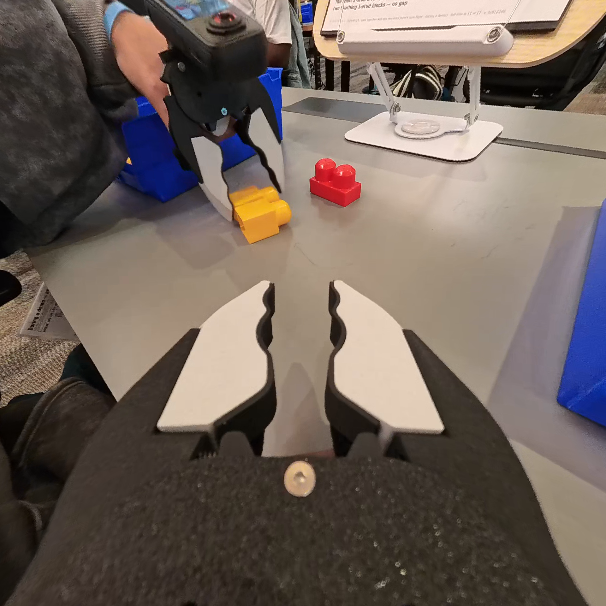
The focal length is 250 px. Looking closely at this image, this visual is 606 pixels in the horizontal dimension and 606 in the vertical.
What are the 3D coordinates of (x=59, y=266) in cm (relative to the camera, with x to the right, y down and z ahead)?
(-28.9, -4.3, 30.2)

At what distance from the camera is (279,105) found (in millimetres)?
442

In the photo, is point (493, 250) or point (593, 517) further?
point (493, 250)

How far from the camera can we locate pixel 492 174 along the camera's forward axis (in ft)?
1.11

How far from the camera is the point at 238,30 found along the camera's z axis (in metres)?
0.16

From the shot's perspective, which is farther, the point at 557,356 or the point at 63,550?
the point at 557,356

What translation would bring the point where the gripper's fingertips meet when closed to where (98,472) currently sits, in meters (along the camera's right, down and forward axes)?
(-0.042, 0.045, -0.090)

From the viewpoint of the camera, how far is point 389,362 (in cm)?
8.0

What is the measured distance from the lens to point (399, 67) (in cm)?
229.5

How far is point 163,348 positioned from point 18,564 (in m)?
0.16

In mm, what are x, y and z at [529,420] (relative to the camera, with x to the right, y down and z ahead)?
(137, 71, 154)

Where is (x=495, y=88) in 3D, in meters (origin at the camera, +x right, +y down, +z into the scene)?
(1.055, -1.180, 1.397)

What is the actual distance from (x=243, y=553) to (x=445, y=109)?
0.71m

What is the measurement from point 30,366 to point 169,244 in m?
1.31

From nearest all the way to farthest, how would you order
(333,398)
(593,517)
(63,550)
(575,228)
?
(63,550) < (333,398) < (593,517) < (575,228)

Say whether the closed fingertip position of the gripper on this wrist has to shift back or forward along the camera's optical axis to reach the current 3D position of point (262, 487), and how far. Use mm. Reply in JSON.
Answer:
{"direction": "back", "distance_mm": 96}

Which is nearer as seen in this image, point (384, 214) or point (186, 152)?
point (186, 152)

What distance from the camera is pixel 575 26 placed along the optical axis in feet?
0.77

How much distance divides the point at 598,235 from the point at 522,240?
57mm

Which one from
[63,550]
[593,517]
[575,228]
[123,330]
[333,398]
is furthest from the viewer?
[575,228]

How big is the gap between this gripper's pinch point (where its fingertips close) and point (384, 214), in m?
0.21

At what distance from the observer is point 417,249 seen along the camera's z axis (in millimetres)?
260

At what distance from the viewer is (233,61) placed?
16.3 cm

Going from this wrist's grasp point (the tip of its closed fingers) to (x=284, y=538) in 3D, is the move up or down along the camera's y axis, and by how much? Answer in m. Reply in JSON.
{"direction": "down", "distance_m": 0.048}

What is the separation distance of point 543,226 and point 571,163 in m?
0.16

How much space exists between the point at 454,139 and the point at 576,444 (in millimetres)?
445

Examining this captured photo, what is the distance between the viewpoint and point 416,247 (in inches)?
10.34
